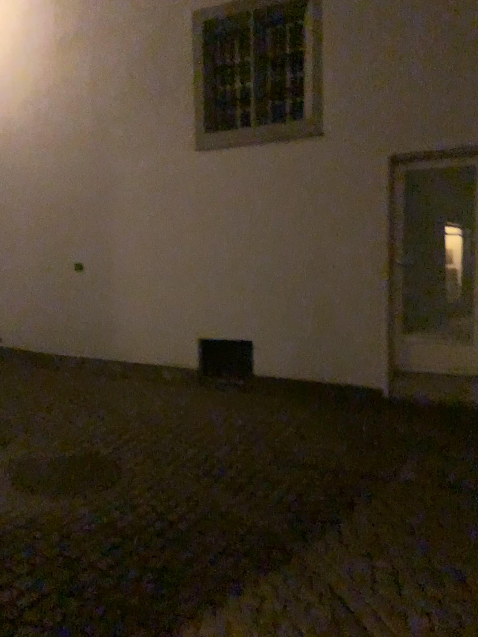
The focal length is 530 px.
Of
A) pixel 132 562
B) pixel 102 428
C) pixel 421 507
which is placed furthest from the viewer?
pixel 102 428

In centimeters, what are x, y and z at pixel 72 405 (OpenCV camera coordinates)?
(-149, 85, 477)

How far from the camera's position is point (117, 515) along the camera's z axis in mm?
2963

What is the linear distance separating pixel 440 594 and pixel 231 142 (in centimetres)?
399

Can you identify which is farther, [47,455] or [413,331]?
[413,331]

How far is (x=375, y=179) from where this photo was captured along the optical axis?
4.47 m

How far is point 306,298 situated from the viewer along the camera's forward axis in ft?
15.8

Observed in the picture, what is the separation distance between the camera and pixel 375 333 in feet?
15.1

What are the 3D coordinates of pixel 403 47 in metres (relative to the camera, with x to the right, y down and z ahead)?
(1.33, -2.13, 4.28)

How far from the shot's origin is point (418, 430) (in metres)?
4.06

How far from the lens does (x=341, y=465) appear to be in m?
3.54

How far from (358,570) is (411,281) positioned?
111 inches

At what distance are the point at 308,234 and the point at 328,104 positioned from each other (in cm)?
112

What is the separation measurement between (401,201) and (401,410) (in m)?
1.79

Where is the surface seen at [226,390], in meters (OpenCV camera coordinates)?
(-0.11, 0.74, 4.96)

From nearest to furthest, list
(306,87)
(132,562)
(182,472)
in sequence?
(132,562)
(182,472)
(306,87)

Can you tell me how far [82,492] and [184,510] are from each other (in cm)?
68

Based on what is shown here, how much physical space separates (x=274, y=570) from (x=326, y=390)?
2472 millimetres

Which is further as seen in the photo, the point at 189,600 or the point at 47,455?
the point at 47,455

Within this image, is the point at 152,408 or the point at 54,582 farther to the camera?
the point at 152,408

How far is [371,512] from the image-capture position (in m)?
2.98

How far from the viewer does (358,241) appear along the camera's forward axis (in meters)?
4.59

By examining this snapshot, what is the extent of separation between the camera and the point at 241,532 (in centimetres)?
279
